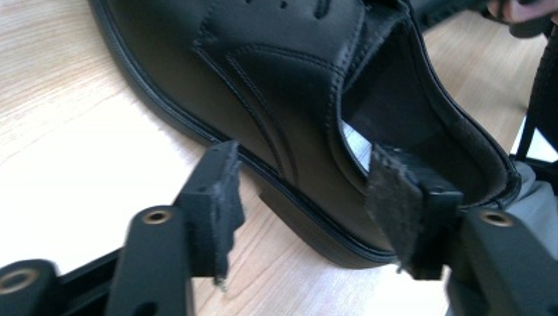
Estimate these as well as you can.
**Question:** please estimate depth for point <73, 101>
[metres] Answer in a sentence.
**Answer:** Point <73, 101> lies at roughly 0.16 metres from the camera.

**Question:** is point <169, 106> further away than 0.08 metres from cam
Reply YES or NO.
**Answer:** YES

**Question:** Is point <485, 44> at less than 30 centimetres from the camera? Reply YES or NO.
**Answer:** NO

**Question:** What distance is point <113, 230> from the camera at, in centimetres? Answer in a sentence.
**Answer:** Point <113, 230> has a depth from the camera of 15 centimetres.

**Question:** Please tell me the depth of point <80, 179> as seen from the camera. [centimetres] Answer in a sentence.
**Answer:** The estimated depth of point <80, 179> from the camera is 15 centimetres.

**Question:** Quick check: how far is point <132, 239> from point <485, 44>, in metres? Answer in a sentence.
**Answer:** Measured point to point, point <132, 239> and point <485, 44> are 0.44 metres apart.

